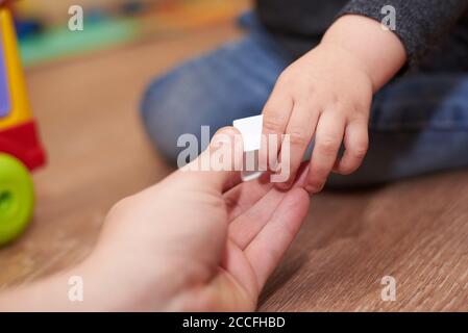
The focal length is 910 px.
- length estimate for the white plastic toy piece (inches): 1.6
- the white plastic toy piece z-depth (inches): 22.5
